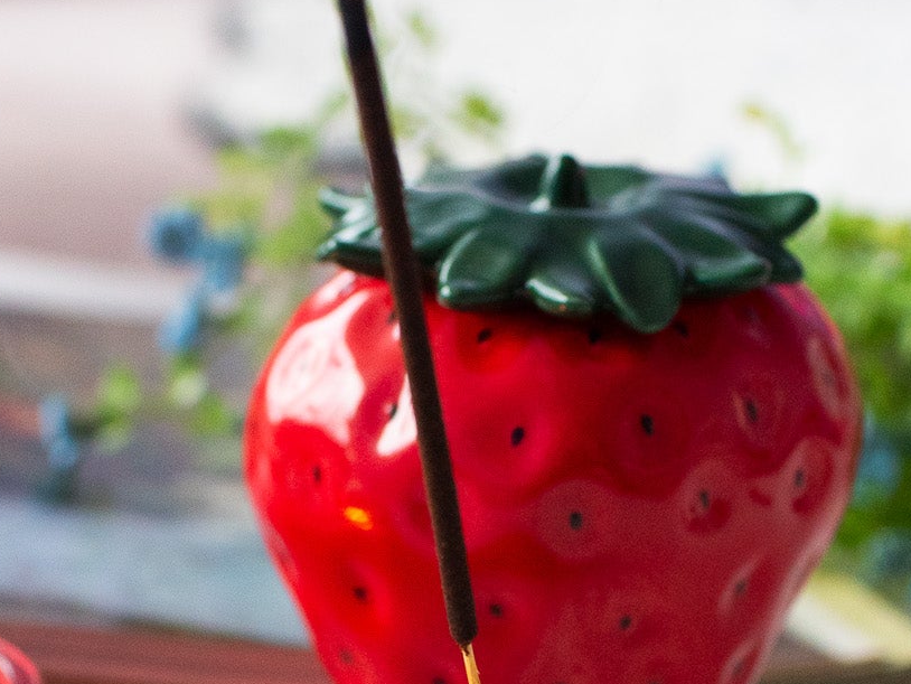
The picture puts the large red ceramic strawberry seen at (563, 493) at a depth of 18.6 inches.
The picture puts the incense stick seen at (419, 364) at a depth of 16.5 inches.
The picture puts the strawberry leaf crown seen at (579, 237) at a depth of 18.7 inches.
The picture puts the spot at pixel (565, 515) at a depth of 18.6 inches.
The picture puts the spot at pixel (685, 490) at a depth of 18.7 inches.
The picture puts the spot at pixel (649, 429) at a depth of 18.6 inches.
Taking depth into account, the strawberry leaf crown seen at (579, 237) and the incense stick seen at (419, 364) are 2.6 inches apart.
